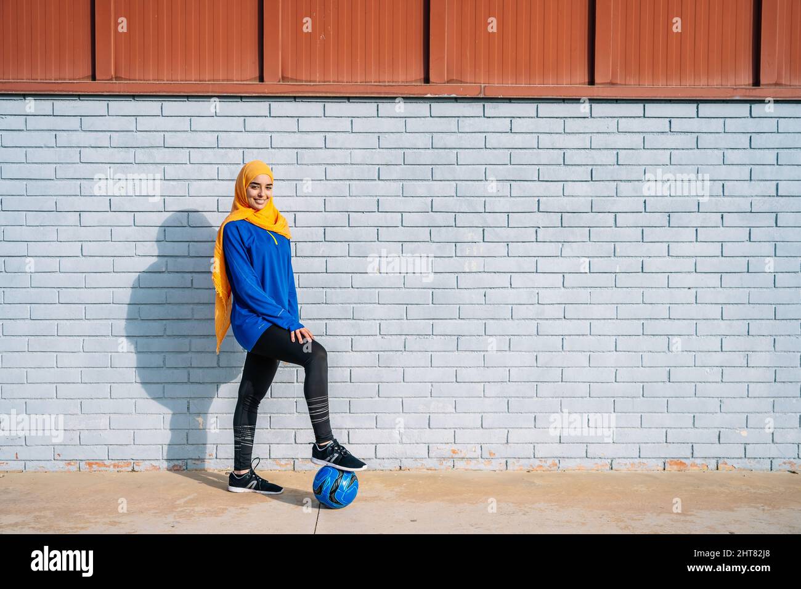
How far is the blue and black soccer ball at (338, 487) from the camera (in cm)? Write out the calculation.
Edge pixels: (312, 486), (359, 486)
Real size: about 28.3 cm
Apparent size = 359 - 312 = 47 px
Focal length: about 730 px
Distance = focal length * real size / apparent size = 730 * 28.3 / 47 = 439.6 cm
